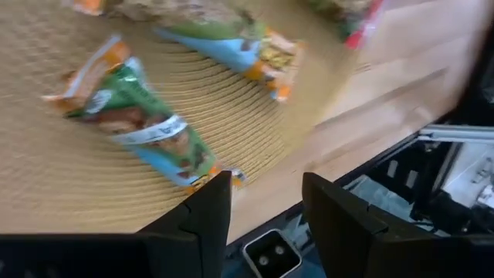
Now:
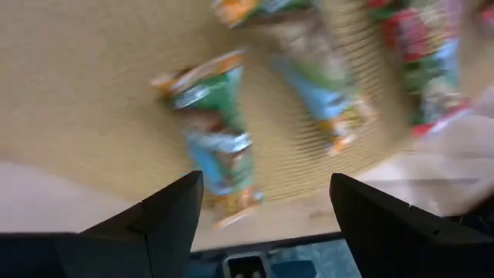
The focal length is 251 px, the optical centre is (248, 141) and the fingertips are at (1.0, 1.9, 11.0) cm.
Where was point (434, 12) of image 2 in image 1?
out of view
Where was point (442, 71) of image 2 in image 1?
out of view
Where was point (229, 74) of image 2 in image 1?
[129, 64]
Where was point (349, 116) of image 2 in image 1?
[271, 55]
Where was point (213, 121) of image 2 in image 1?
[134, 115]
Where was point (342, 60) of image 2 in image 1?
[220, 5]
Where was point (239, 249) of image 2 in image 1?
[252, 233]
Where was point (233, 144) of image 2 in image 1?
[168, 130]
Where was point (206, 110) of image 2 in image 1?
[120, 106]
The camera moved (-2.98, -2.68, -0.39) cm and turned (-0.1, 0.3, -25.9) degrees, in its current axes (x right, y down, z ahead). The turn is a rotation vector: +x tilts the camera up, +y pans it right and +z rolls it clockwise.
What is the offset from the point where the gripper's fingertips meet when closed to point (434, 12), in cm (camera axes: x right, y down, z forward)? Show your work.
In image 1: out of view, so can't triangulate
Depth by eye ~ 12.9 cm
Right of the camera ~ 9.7 cm
Down from the camera ~ -6.7 cm
From the fingertips = (right, down, depth) - fingertips = (9.7, -6.7, 12.9) - (1.0, 1.9, 11.0) = (8.7, -8.6, 1.9) cm
Would closing now pinch that exact spot? no
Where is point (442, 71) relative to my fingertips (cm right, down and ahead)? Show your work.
In image 1: out of view, so can't triangulate
Depth by eye ~ 15.6 cm
Right of the camera ~ 12.2 cm
Down from the camera ~ -4.4 cm
From the fingertips = (right, down, depth) - fingertips = (12.2, -4.4, 15.6) - (1.0, 1.9, 11.0) = (11.2, -6.3, 4.6) cm
Would closing now pinch that exact spot? no
